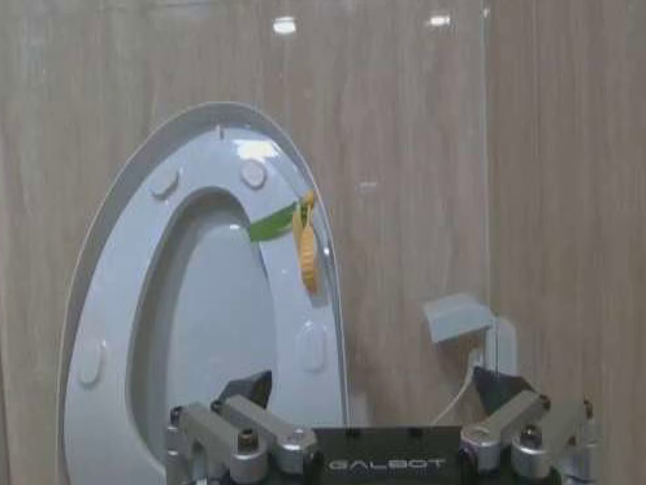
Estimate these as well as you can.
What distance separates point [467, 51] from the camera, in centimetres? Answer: Roughly 86.7 centimetres.
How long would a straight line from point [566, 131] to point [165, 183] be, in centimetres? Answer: Roughly 58.7 centimetres.
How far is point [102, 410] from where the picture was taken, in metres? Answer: Roughly 0.564 metres.
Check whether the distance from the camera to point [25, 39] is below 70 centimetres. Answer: No.
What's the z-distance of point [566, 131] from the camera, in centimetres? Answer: Roughly 57.2 centimetres.
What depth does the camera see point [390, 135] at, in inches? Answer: Roughly 34.7 inches.
